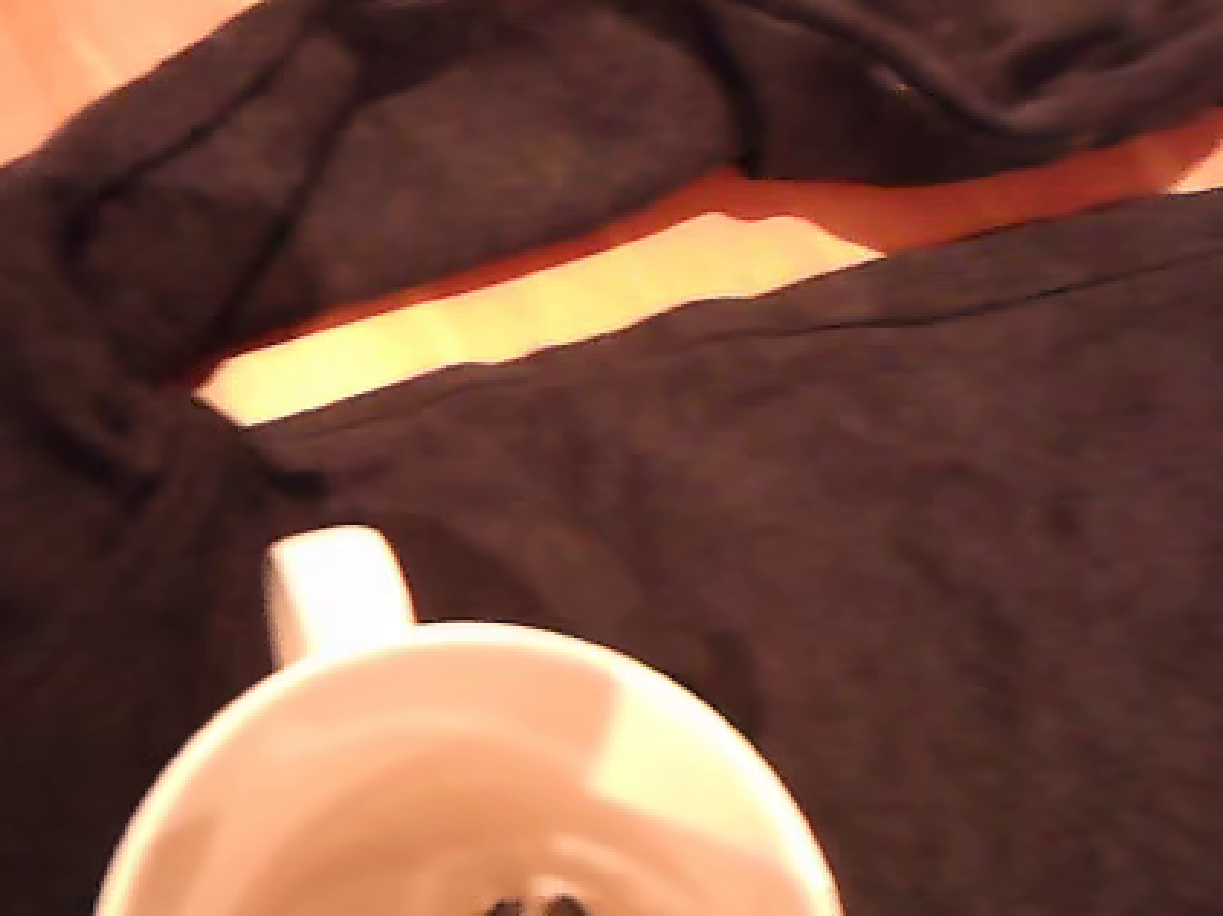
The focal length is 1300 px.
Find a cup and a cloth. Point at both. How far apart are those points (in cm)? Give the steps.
Cup: pixel (383, 873), depth ≈ 19.4 cm
Cloth: pixel (992, 615), depth ≈ 25.3 cm
Gap in the image plane ≈ 12.0 cm
Depth gap = 25.3 − 19.4 = 5.9 cm
Straight-line distance = √(gap in the image plane² + depth gap²) = √(12.0² + 5.9²) = 13.4 cm
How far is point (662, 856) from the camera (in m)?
0.167
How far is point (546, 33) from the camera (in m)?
0.275
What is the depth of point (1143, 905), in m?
0.233
